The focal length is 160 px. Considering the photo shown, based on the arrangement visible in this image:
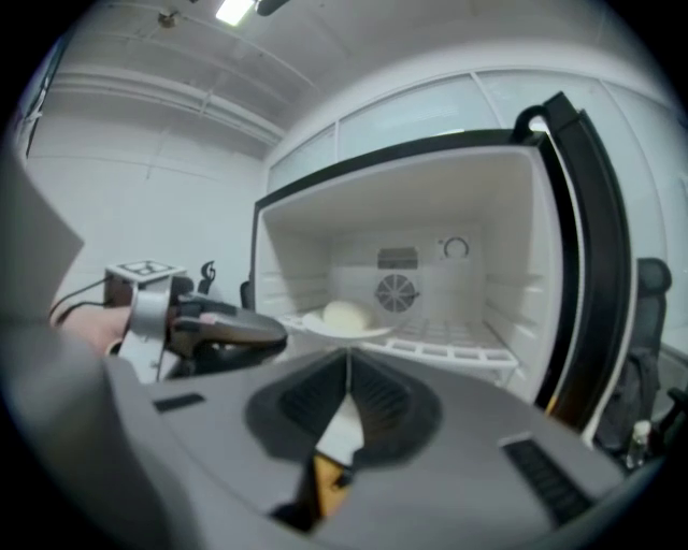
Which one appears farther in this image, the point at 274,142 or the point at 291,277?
the point at 274,142

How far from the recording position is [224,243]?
1498 mm

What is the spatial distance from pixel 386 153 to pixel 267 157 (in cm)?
239.8

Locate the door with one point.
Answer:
[581,247]

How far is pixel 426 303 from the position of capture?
296mm

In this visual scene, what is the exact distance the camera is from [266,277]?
0.851ft

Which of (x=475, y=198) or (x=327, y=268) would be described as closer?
(x=475, y=198)

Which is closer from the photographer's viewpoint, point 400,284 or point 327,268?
point 400,284

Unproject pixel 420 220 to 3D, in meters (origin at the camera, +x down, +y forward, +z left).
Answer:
(-0.089, 0.263, -0.130)

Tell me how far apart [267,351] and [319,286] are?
9.58 inches

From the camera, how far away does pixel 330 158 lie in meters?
1.096

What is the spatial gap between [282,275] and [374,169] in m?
0.232

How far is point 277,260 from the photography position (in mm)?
278

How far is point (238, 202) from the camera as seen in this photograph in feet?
5.279

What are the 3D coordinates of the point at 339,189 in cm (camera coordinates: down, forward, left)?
(-9.6, 17.9, 0.9)

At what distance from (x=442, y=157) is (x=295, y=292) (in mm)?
308

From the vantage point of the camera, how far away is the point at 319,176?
18.0 cm

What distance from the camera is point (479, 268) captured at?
245 millimetres
